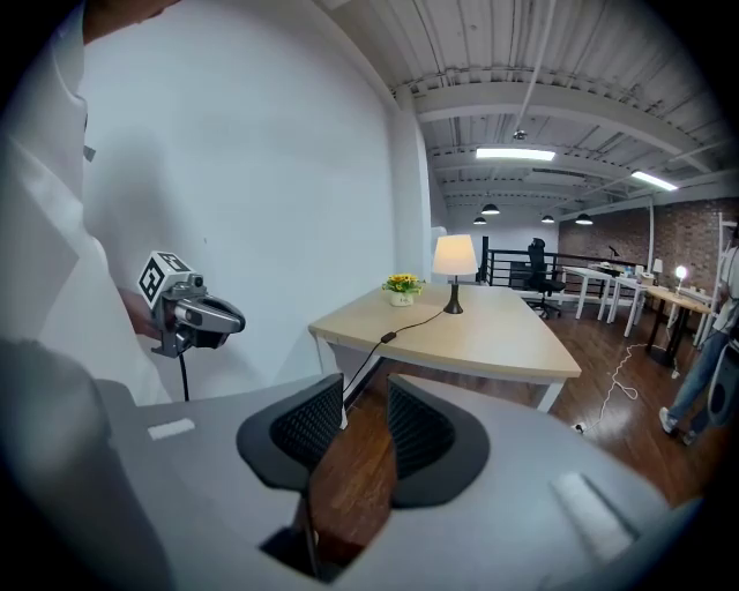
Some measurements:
### How far into the scene is the lamp located at <455, 257>, counting from the camera? Tell me briefly.
Maybe 0.699 meters.

### How far off is the point at <461, 289> from whoever took this picture? Answer in a sentence.
I'd say 1.180 meters.

### Which of these is closer to the viewer: the point at <322, 339> or the point at <213, 319>? Answer in a sentence.
That's the point at <213, 319>.

### Tell me the distance from the camera to the point at <368, 206>. Tell me briefly.
Maybe 1.165 meters.

### Range to the point at <368, 246>? Tell me briefly.
Roughly 1.201 meters from the viewpoint.

### Report the depth value at the point at <258, 264>. Tell me briefly.
Around 0.535 meters.

### What's the camera depth reading for the point at <520, 329>? Answer in a sentence.
The point at <520, 329> sits about 0.550 meters away.

